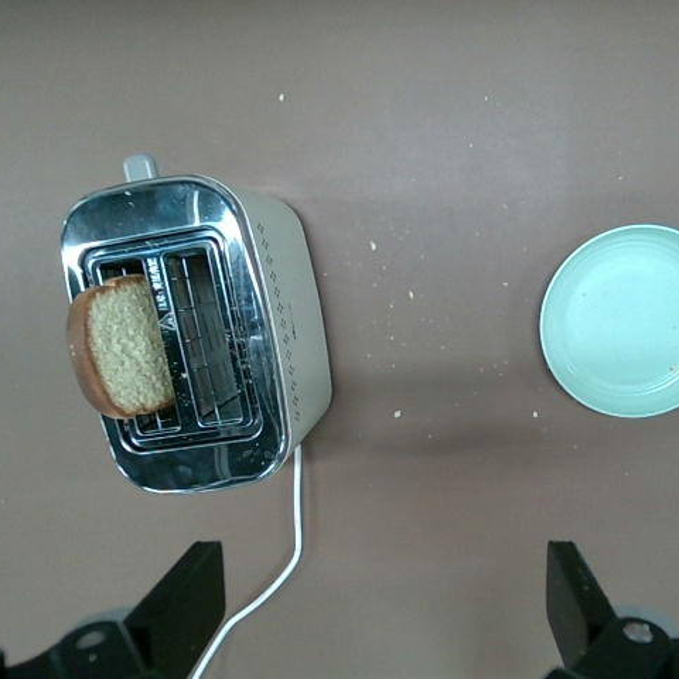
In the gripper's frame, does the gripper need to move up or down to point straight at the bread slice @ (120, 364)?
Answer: The gripper should go up.
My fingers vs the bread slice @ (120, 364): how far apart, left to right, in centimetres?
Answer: 21.3 cm left, roughly.
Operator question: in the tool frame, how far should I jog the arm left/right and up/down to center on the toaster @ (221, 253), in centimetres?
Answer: Go 14.1 cm left and 10.9 cm up.
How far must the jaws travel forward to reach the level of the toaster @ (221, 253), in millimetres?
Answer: Roughly 256 mm ahead of the tips.
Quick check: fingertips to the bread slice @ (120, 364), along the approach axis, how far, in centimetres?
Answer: 24.2 cm.
